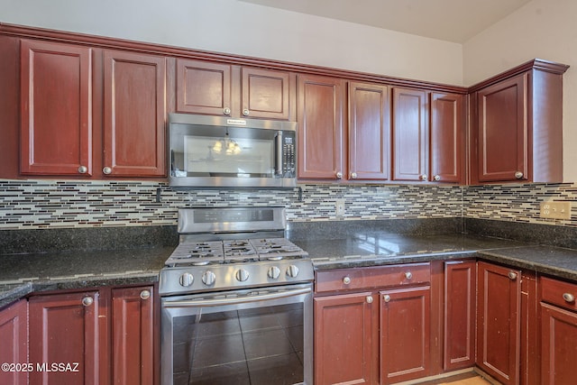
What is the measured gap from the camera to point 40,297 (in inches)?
44.2

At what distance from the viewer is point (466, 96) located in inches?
82.7

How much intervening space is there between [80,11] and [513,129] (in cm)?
290

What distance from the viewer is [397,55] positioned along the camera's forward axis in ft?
7.65

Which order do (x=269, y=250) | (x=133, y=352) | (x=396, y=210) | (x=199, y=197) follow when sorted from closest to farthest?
1. (x=133, y=352)
2. (x=269, y=250)
3. (x=199, y=197)
4. (x=396, y=210)

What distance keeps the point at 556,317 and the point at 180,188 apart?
2181mm

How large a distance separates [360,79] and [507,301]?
1.61 meters

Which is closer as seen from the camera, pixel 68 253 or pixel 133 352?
pixel 133 352

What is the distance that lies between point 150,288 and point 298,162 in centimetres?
108

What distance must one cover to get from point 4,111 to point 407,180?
2.41 meters

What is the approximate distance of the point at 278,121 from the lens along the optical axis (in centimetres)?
168

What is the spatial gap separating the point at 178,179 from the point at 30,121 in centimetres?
77

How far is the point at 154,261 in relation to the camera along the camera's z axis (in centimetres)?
140

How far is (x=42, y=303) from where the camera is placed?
1.12m

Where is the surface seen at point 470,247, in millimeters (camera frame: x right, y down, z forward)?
(1191, 361, 1759)

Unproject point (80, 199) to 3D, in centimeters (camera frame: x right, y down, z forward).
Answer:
(-130, 5, 168)

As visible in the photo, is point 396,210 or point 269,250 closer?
point 269,250

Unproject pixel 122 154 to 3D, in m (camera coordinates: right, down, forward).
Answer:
(-0.93, -0.21, 1.50)

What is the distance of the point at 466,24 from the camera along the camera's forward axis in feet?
7.25

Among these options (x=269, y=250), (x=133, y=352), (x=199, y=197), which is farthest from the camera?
(x=199, y=197)

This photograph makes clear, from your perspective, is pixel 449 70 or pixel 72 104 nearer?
pixel 72 104

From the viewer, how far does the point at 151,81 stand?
153cm

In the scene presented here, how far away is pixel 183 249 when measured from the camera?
157cm
